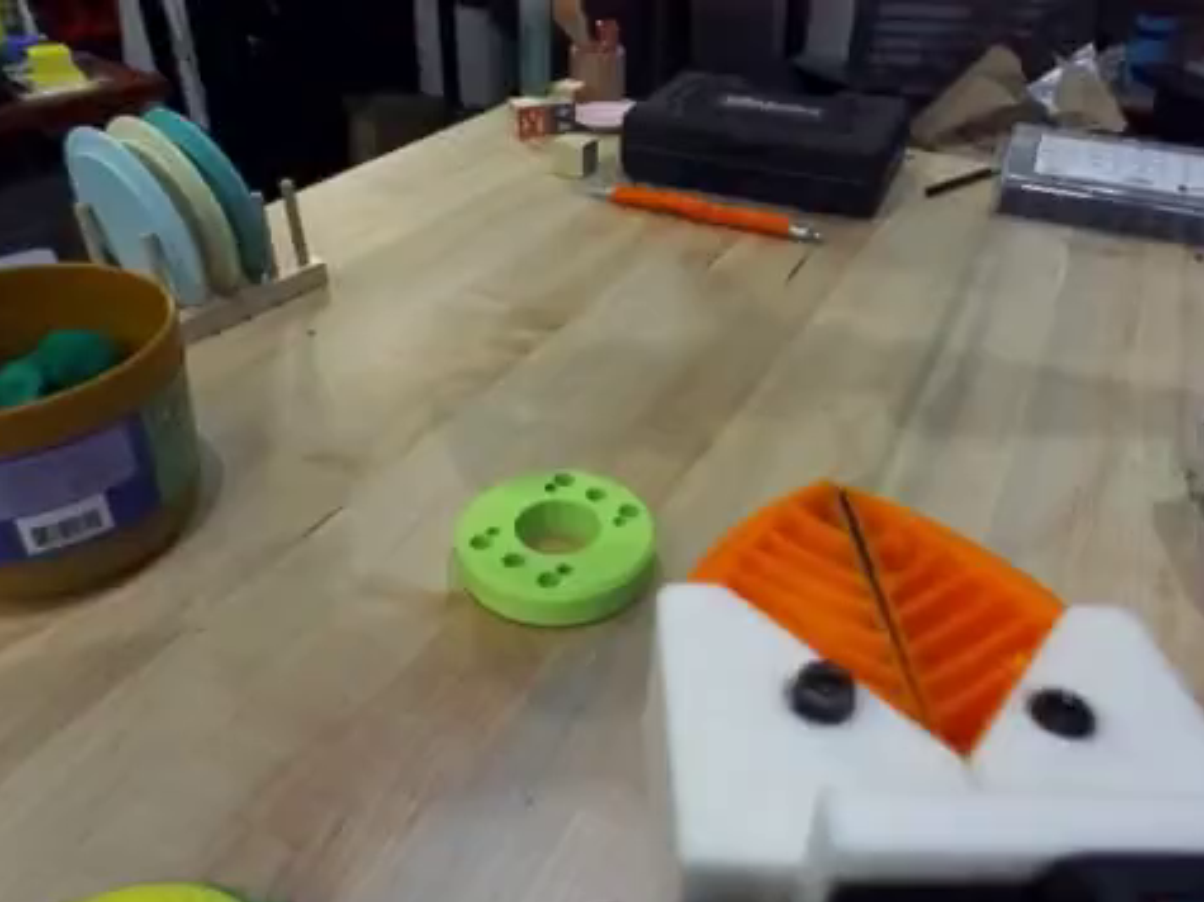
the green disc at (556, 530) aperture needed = 0.086 m
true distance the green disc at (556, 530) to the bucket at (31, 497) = 0.212 m
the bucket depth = 0.357 m
